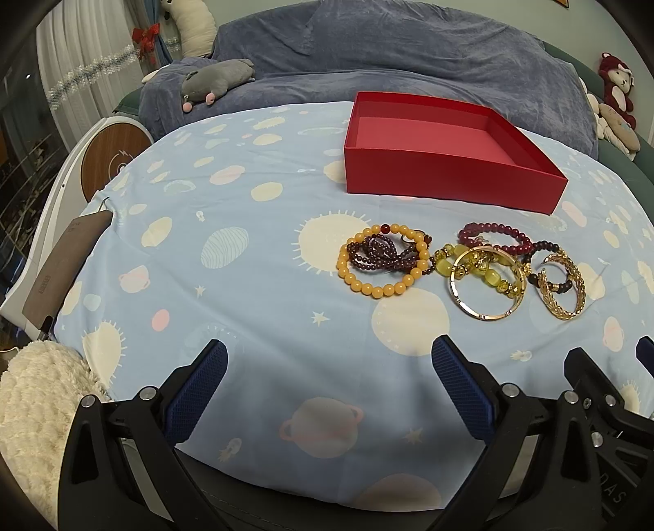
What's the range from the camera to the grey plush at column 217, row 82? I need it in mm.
829

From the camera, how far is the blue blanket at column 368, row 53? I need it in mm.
903

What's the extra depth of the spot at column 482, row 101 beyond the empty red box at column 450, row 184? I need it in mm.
482

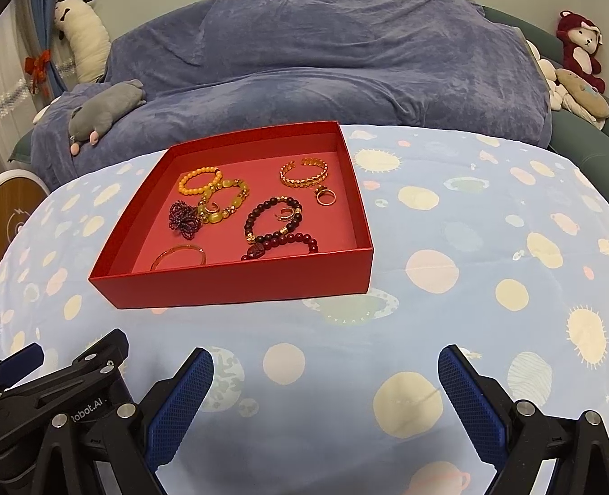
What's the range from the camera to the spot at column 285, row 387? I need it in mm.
169

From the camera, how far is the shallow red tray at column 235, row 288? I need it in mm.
203

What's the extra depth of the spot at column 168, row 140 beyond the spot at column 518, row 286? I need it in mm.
641

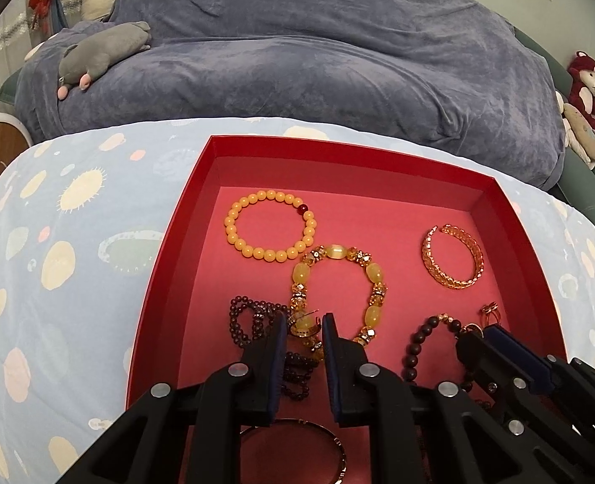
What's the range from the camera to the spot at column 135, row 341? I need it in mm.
83

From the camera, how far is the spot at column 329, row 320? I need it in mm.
111

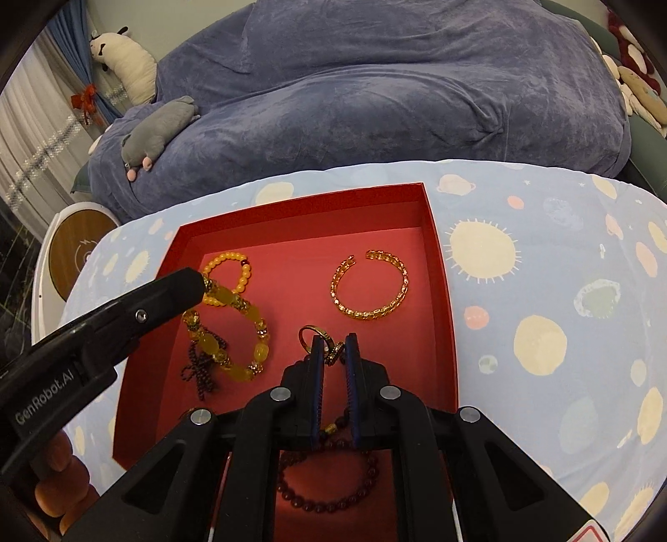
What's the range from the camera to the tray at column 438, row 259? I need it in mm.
144

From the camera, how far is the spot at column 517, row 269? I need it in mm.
170

